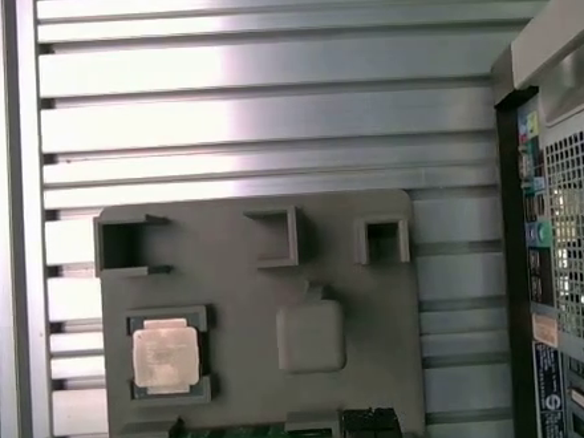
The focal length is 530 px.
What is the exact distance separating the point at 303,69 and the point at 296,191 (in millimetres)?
88

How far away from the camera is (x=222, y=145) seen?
0.382m

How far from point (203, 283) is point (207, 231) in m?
0.036

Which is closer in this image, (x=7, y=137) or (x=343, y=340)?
(x=343, y=340)

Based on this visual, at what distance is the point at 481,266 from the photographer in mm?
363

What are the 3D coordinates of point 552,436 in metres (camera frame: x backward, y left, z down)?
(-0.338, -0.176, 0.147)

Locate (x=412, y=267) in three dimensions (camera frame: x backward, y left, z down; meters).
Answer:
(-0.363, -0.084, 0.034)

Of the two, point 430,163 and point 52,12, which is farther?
point 52,12

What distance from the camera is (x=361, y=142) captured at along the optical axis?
1.228 feet

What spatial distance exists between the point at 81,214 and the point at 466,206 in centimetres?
27.5

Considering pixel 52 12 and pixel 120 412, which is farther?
pixel 52 12

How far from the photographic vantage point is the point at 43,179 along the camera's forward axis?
0.393 metres

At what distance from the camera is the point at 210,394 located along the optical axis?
0.354 meters

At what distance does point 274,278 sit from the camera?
14.49 inches

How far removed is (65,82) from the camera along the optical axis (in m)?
0.392

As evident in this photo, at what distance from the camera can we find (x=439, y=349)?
14.28 inches

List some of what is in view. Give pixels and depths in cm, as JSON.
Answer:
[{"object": "cpu", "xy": [166, 355], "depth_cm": 35.5}, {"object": "green-edged memory stick", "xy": [238, 437], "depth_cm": 34.7}]

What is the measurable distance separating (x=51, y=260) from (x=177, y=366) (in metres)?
0.121
